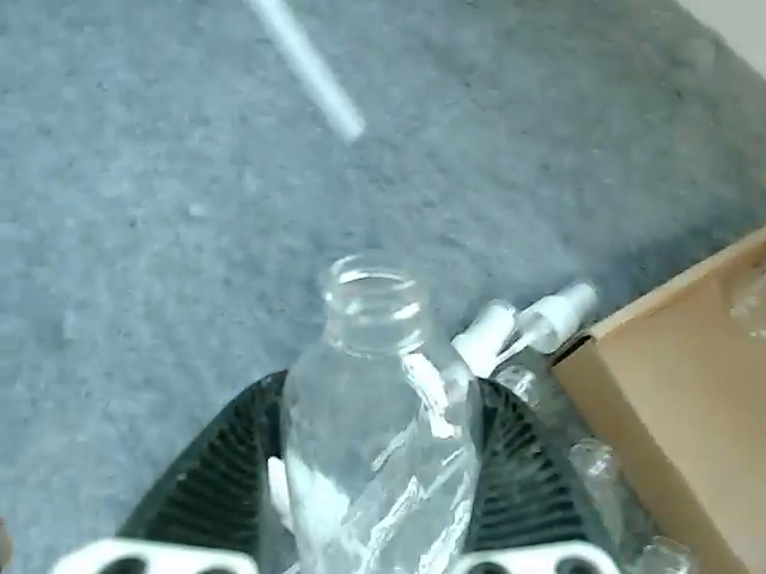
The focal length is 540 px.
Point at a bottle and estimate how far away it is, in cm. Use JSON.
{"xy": [341, 409], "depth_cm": 11.4}
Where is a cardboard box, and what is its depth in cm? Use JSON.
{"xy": [666, 379], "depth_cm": 25.9}
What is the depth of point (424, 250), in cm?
27.2
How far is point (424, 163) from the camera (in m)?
0.297
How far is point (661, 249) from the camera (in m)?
0.297
